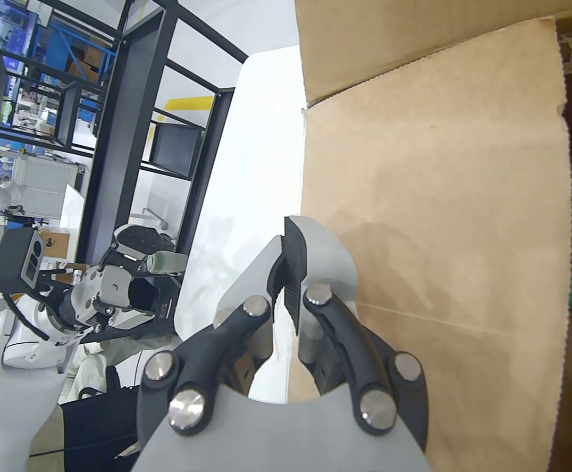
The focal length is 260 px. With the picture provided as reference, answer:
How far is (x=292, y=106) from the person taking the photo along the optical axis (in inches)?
15.92

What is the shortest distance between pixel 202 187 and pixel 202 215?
53.4 cm

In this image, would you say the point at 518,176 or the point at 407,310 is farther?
the point at 407,310

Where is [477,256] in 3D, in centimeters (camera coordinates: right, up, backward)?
(7.6, -0.9, -9.8)

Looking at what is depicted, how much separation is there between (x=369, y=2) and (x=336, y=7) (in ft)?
0.08

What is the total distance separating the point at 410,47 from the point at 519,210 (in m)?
0.09

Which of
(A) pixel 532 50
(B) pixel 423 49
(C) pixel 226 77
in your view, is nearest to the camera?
(A) pixel 532 50

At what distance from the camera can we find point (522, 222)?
89mm

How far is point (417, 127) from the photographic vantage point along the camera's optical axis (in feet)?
0.38

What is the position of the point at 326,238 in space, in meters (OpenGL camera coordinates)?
(0.015, -0.002, -0.098)

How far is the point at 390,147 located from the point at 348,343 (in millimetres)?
98

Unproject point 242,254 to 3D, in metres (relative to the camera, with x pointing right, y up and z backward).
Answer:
(-0.078, -0.038, -0.454)

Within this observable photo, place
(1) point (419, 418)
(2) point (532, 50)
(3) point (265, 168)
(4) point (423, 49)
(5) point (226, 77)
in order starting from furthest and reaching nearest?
(5) point (226, 77)
(3) point (265, 168)
(4) point (423, 49)
(2) point (532, 50)
(1) point (419, 418)

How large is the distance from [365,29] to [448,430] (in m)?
0.20

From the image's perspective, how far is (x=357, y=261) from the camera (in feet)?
0.44

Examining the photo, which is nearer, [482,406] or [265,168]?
[482,406]

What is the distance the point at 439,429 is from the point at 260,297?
0.308ft

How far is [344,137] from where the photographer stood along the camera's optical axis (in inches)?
5.72

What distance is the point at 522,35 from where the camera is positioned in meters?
0.09

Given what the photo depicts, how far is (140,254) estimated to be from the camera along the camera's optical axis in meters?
0.35

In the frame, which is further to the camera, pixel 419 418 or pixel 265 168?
pixel 265 168

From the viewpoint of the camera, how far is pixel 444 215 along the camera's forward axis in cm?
10.7

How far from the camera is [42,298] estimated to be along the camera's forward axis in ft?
0.98
